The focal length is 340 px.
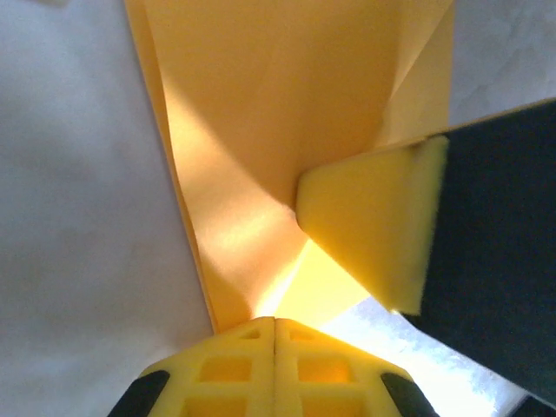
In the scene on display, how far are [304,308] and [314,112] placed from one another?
0.188 feet

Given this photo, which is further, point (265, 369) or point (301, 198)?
point (301, 198)

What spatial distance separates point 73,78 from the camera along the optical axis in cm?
5.8

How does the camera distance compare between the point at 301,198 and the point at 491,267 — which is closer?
the point at 491,267

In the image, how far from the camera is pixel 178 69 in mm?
65

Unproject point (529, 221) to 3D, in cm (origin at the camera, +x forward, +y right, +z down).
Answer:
(5.2, 4.0, 0.1)

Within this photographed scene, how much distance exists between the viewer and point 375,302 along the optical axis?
125mm

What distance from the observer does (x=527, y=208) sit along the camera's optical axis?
5.2cm

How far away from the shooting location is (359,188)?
2.69 inches

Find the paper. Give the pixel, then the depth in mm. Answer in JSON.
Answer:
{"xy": [287, 113], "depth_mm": 81}

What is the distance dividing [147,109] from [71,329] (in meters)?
0.05

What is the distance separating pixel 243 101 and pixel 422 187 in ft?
0.13

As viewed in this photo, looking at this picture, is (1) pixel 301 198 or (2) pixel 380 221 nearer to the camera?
(2) pixel 380 221

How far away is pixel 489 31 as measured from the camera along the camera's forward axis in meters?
0.12

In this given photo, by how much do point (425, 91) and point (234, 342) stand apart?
0.306 ft

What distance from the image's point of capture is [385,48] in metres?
0.09

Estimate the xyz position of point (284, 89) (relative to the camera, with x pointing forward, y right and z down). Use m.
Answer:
(0.079, 0.003, -0.028)

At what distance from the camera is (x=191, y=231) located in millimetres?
77
